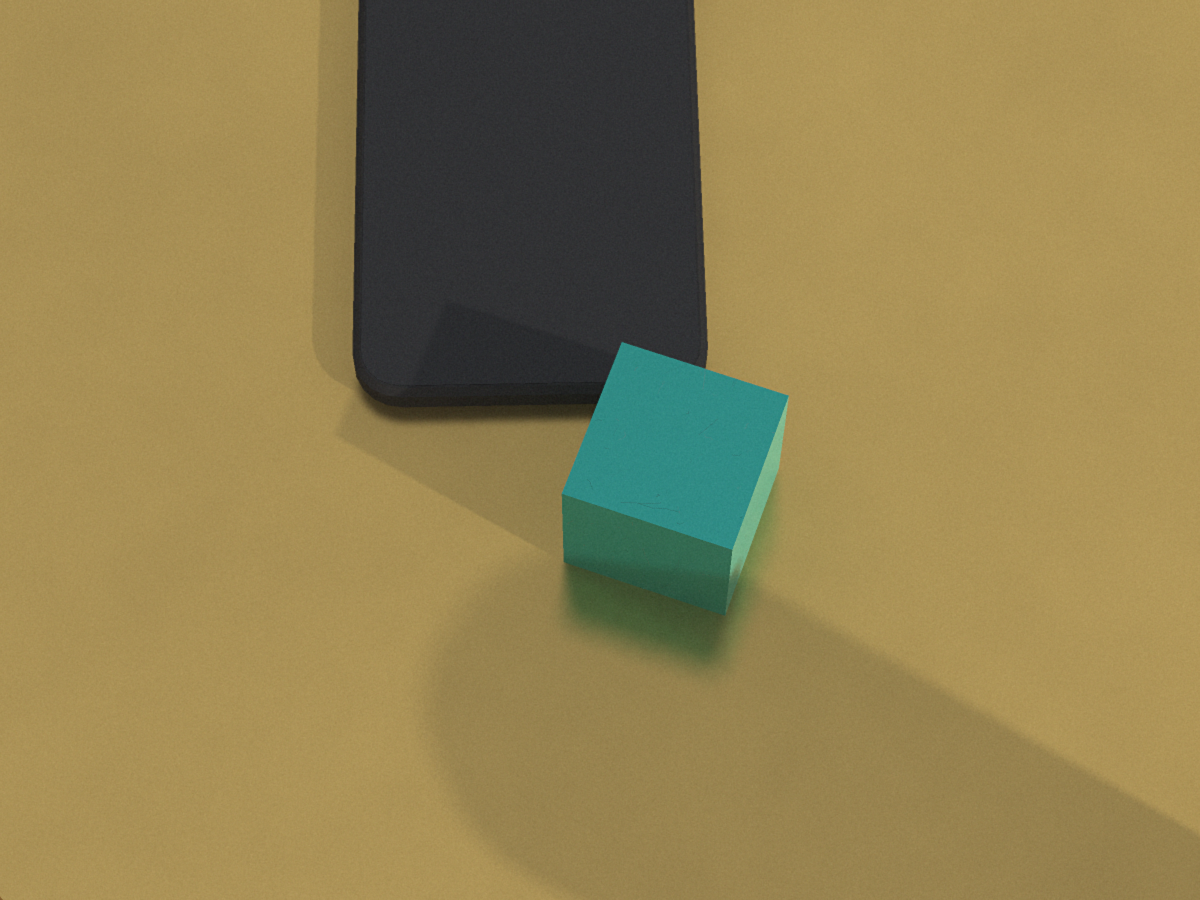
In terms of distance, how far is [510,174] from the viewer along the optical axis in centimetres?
63.3

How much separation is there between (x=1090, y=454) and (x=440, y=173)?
0.509 feet

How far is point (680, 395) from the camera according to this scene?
58.0 cm

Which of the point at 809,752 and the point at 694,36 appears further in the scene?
the point at 694,36

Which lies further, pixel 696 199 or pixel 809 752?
pixel 696 199

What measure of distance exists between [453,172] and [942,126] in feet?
0.367

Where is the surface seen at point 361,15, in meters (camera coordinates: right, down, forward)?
(-0.054, -0.099, 0.652)

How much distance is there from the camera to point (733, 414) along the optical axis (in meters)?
0.578

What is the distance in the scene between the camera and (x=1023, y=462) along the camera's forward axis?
61.3 cm

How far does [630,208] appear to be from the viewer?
0.630 meters

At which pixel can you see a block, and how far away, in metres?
(672, 478), 0.572 metres

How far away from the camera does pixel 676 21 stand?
650mm

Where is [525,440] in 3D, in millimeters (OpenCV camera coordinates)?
(-16, -2, 615)

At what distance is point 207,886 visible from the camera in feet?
1.885

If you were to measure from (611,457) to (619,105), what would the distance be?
0.103 meters

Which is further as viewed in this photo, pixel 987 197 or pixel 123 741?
pixel 987 197

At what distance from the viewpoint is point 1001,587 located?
1.973ft
